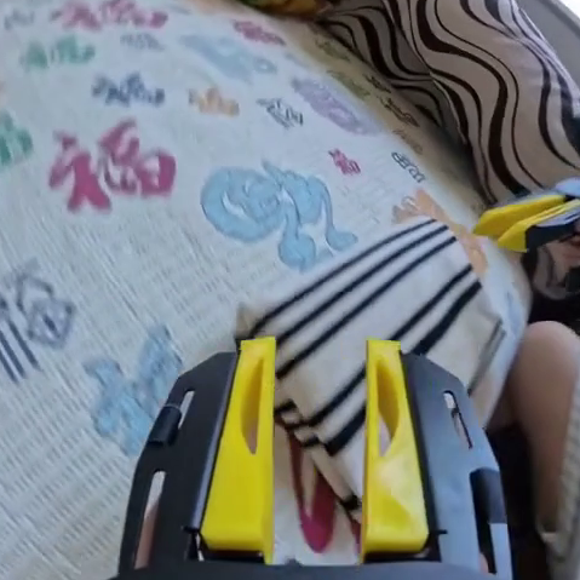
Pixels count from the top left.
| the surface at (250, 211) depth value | 31.4 centimeters |
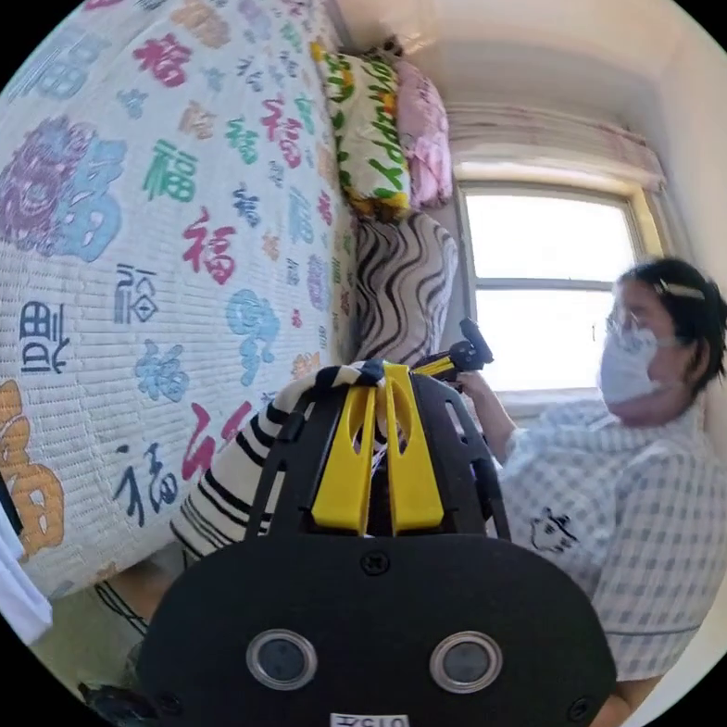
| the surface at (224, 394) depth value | 38.7 centimeters |
